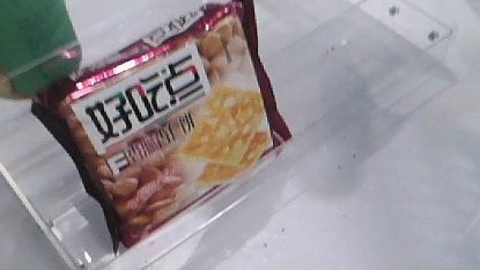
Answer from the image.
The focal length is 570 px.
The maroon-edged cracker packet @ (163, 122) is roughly 0.134 m across.
